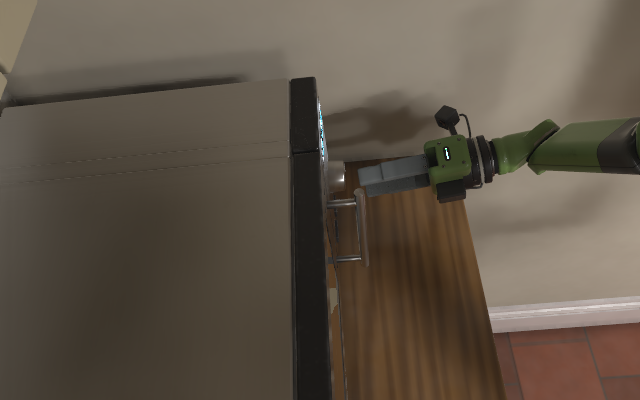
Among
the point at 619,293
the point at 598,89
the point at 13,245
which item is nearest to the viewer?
the point at 13,245

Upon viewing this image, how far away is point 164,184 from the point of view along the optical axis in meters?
0.576

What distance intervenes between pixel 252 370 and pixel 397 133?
51.7cm

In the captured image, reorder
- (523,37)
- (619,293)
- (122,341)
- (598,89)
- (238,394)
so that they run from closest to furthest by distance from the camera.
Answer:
(238,394) → (122,341) → (523,37) → (598,89) → (619,293)

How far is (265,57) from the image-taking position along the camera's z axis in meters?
0.730

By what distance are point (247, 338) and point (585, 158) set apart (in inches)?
15.65

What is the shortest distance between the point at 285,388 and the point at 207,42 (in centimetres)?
45.6

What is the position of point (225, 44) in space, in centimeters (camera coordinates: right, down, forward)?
(-12.3, -20.2, 70.9)

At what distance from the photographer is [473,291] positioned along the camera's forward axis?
30.71 inches

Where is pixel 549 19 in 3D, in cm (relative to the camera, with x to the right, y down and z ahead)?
(29.3, -23.0, 69.6)

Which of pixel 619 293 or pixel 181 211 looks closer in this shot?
pixel 181 211

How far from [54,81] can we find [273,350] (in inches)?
20.53

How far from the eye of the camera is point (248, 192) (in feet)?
1.834

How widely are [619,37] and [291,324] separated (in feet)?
1.931

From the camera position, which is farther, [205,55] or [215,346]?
[205,55]

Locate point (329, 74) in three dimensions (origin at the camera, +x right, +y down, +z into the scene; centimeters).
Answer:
(1.3, -17.5, 76.1)

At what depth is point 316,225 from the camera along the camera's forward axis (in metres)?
0.532

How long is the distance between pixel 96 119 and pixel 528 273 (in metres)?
1.082

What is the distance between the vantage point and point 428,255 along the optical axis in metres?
0.818

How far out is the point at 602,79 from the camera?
2.594 ft

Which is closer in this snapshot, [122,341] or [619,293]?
[122,341]

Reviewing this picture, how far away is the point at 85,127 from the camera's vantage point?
633 mm

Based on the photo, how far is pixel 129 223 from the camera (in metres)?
0.554
